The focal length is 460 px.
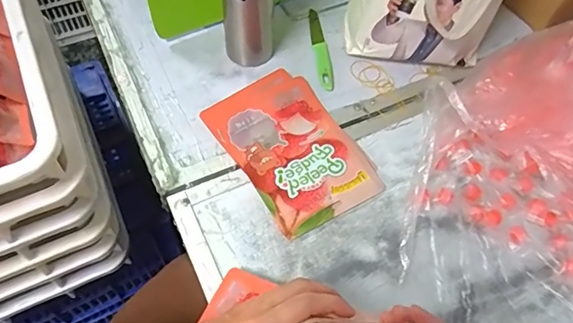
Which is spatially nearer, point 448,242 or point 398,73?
point 448,242

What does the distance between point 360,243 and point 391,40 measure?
318 millimetres

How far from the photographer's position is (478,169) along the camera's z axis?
2.105 ft

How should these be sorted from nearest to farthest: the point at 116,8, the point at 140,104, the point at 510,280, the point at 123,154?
the point at 510,280 → the point at 140,104 → the point at 116,8 → the point at 123,154

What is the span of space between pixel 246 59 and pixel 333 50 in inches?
5.72

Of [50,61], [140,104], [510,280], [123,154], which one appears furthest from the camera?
[123,154]

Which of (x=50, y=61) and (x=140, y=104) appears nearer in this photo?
(x=50, y=61)

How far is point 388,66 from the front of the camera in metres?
0.747

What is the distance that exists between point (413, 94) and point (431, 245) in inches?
10.01

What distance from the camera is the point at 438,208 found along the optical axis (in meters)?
0.610

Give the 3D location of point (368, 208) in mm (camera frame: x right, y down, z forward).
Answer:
(109, 62, 610)

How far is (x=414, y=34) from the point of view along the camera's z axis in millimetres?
683

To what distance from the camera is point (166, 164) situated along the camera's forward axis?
639 millimetres

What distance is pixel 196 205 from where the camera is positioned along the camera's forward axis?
606 millimetres

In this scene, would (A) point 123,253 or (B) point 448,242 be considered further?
(A) point 123,253

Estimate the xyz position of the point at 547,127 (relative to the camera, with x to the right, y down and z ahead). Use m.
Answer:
(0.326, -0.043, 0.575)

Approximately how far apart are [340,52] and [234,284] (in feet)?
1.389

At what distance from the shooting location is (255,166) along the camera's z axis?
63.8 cm

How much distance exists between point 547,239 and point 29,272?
0.700m

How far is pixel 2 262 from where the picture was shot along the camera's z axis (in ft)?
1.976

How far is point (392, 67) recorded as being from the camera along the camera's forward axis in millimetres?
747

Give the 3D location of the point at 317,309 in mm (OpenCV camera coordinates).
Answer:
(25, 121, 376)

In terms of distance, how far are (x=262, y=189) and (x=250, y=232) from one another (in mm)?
63
